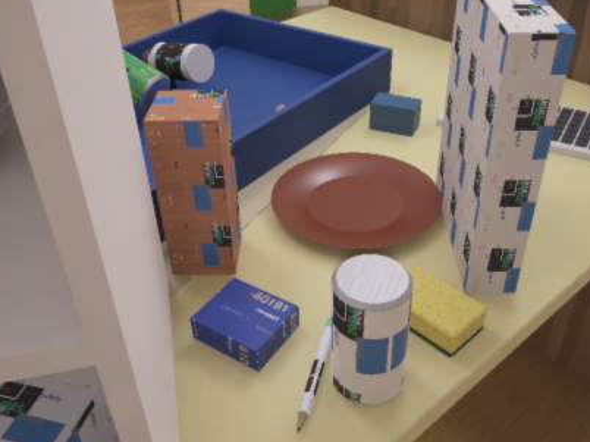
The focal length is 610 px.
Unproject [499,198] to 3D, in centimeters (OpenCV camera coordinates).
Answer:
(19.2, -2.1, 57.3)

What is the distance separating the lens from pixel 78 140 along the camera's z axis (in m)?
0.25

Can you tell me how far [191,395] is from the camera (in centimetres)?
55.6

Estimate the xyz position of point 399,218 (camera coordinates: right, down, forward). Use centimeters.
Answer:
(12.9, -0.4, 74.8)

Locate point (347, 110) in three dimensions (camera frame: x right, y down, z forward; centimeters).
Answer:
(8.3, -17.5, 96.3)

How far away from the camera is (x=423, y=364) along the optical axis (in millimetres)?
576

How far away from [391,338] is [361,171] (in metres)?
0.38

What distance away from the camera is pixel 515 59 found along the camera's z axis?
491 millimetres

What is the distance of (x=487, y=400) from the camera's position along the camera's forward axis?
1.31 m

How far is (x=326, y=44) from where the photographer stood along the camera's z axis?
1076 mm

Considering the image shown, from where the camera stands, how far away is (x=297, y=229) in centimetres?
72.1

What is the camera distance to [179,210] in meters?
0.63

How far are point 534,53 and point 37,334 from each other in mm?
416

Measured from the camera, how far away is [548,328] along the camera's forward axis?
1.35 metres
